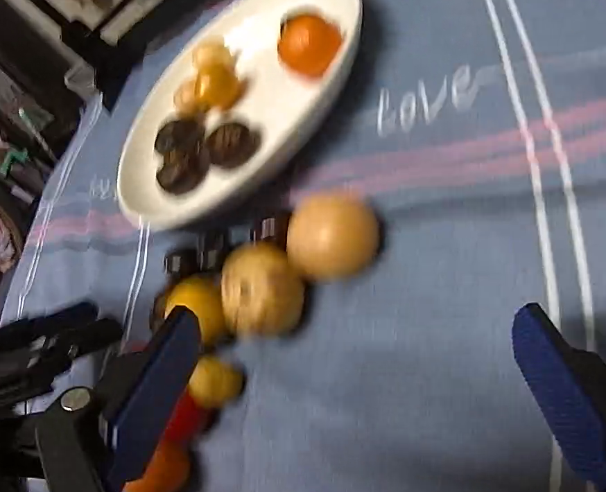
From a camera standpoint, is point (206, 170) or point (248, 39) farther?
point (248, 39)

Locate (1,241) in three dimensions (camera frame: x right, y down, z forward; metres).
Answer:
(-1.573, 0.032, 1.811)

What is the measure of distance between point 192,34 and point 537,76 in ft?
1.546

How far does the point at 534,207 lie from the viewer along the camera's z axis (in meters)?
0.155

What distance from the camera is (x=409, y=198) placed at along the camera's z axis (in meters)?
0.200

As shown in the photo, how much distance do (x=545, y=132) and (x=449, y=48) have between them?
89 millimetres

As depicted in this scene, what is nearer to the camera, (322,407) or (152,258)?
(322,407)

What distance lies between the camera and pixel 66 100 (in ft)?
4.853

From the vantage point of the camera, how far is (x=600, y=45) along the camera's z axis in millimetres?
151

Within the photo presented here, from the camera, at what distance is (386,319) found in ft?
0.601

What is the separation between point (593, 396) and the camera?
6.7cm

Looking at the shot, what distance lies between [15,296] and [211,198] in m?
0.480

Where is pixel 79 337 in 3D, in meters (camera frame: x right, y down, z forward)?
(-0.138, 0.059, 0.232)

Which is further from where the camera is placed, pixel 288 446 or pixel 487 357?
pixel 288 446

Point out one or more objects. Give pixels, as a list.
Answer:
- plate (296,102)

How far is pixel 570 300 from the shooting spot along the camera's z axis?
134mm

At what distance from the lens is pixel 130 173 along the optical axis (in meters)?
0.361

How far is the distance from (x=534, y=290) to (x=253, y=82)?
0.917 feet
